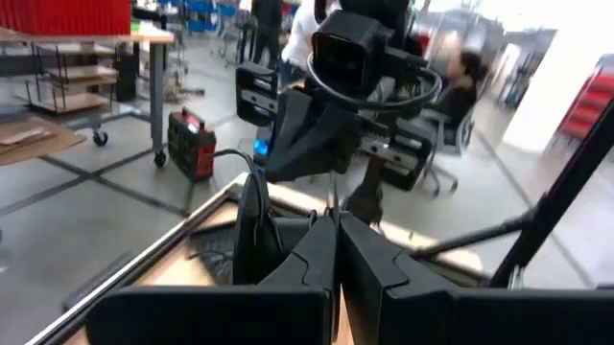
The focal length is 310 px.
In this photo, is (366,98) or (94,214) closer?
(366,98)

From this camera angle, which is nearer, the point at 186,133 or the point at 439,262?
the point at 439,262

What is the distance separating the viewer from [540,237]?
2.168 ft

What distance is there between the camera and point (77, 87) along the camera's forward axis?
201.7 cm

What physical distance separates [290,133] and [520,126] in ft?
18.568

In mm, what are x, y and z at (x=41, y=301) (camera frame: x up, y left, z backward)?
(-526, 1110, -1278)

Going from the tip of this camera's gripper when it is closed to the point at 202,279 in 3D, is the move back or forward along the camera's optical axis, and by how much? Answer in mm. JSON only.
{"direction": "forward", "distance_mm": 505}

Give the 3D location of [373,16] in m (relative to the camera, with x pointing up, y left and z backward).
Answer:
(0.131, -0.053, -0.255)

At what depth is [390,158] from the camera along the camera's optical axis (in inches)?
9.73

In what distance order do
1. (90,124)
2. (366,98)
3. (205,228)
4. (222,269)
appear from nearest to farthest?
1. (366,98)
2. (222,269)
3. (205,228)
4. (90,124)

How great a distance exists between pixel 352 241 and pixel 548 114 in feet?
18.990

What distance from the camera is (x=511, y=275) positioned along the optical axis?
0.706 meters

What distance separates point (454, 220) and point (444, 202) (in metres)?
0.314

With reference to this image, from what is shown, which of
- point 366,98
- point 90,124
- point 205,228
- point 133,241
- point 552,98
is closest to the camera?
point 366,98

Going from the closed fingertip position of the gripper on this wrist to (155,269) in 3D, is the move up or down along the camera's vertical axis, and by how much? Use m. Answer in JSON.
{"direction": "down", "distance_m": 0.169}

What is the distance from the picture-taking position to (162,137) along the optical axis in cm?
255.4

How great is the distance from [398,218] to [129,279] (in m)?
2.207

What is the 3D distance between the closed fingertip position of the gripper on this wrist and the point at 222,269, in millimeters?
578

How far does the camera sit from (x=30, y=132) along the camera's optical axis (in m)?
1.587

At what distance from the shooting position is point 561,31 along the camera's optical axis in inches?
165.78

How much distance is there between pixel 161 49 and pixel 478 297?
233.6cm

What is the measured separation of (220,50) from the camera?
6047 millimetres

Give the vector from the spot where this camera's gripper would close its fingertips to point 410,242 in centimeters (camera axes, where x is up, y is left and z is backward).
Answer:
(-17.2, -27.4, -76.1)

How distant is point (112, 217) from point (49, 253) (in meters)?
0.356

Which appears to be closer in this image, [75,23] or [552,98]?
[75,23]

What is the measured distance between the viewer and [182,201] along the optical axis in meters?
2.068

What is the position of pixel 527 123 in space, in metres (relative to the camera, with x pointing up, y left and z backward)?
(0.797, -3.349, -4.724)
